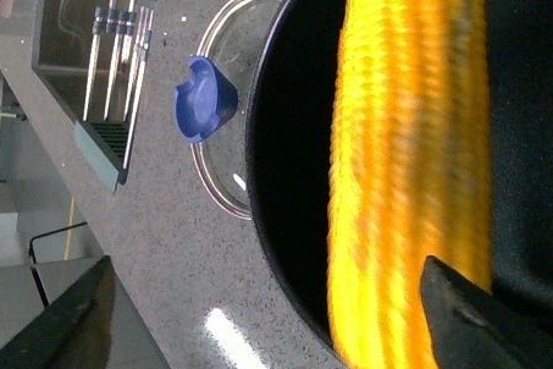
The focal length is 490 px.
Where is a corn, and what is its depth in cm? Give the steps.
Position in the image: (410, 196)
Edges: (331, 147), (488, 147)
Size in the image = 488 - 331 = 157 px
True size ~ 4.7 cm
Depth = focal length * true size / size in the image = 490 * 4.7 / 157 = 14.7 cm
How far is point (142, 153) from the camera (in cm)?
54.5
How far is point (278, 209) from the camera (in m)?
0.229
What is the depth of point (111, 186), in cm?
61.4
